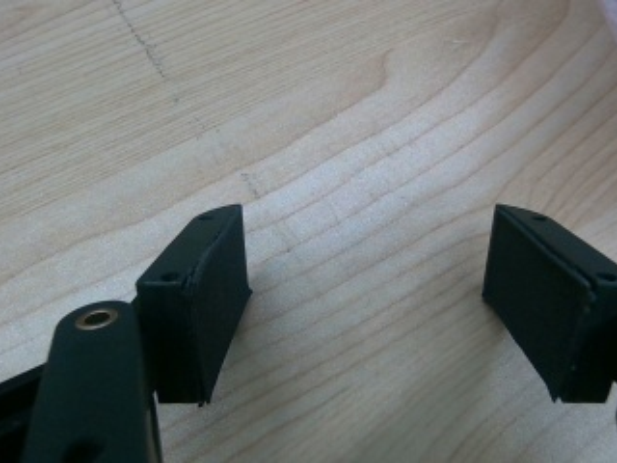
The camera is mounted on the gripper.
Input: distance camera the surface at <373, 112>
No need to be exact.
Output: Roughly 13 cm
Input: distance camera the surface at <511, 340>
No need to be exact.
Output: Roughly 10 cm
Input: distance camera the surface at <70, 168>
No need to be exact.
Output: Roughly 13 cm
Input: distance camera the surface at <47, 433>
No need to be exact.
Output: Roughly 5 cm
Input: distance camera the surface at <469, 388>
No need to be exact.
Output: Roughly 9 cm
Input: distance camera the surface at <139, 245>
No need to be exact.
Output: Roughly 12 cm
